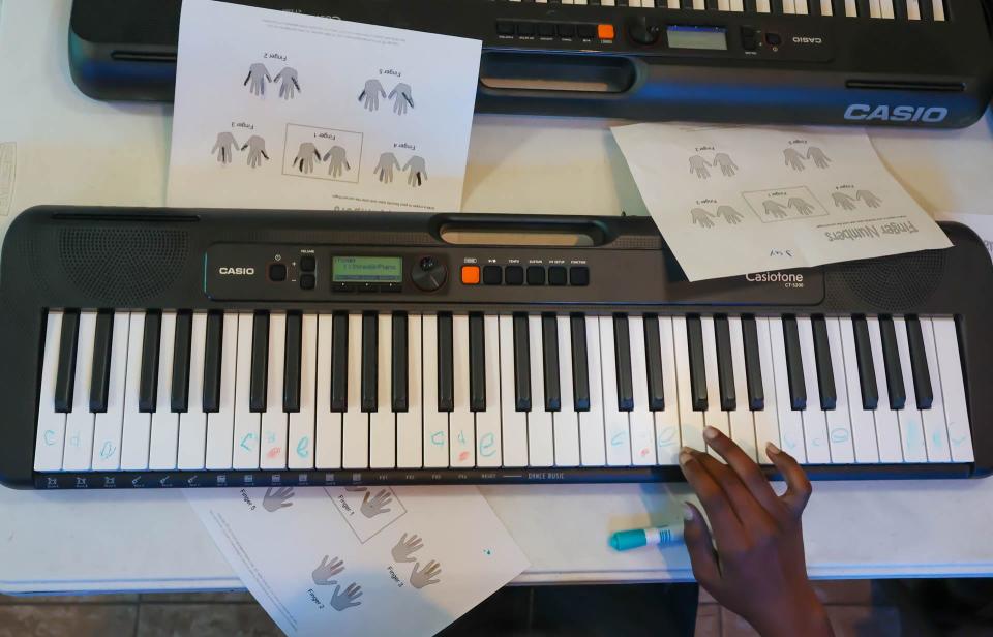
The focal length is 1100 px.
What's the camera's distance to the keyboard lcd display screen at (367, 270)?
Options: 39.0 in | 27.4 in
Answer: 39.0 in
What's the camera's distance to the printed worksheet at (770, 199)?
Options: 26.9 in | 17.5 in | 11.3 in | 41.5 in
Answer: 41.5 in
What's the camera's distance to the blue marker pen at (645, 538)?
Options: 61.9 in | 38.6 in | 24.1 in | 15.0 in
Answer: 38.6 in
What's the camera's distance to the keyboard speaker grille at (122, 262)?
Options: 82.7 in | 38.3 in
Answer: 38.3 in
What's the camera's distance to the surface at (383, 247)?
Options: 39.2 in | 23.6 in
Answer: 39.2 in
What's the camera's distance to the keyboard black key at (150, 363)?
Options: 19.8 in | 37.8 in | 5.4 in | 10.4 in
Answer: 37.8 in
